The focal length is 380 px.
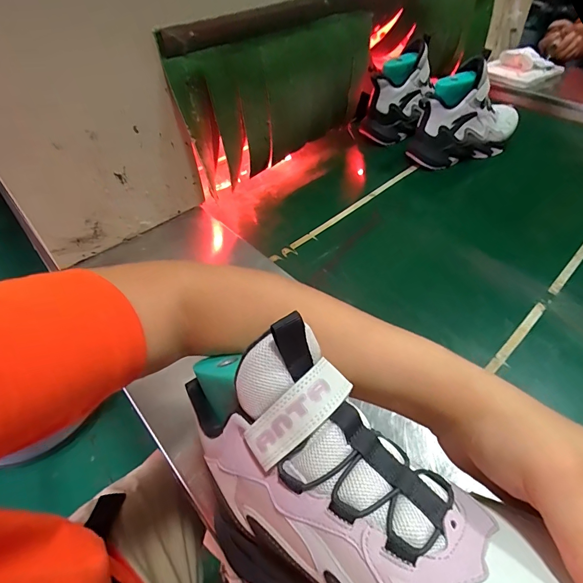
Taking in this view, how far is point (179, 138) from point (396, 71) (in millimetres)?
429

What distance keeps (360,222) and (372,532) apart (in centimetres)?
51.4

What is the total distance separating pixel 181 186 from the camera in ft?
1.894

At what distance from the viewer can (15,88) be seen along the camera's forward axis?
35.7 centimetres

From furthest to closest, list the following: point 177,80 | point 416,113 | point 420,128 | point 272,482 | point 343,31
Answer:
1. point 416,113
2. point 420,128
3. point 343,31
4. point 177,80
5. point 272,482

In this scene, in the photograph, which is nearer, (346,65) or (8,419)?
(8,419)

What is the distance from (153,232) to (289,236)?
0.208 m

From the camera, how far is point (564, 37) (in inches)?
37.52

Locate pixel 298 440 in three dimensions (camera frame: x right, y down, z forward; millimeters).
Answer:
(4, 71, 184)

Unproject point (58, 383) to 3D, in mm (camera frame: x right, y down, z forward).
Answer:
(-112, 44, 184)

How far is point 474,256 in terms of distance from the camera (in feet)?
1.802

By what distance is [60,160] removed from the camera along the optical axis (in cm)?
48.7

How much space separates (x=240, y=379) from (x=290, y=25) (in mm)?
562

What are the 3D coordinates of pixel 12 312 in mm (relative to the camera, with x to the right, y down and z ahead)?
(-133, 10, 183)

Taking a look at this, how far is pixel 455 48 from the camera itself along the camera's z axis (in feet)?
2.805

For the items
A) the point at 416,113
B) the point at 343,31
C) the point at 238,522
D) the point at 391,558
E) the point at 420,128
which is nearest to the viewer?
the point at 391,558

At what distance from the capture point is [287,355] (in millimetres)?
190

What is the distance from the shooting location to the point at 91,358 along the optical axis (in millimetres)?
196

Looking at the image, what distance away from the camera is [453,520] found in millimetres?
171

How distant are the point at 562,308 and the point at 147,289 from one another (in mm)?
498

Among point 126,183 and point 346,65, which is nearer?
point 126,183

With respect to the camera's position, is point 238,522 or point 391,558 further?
point 238,522

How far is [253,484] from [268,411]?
0.150 ft
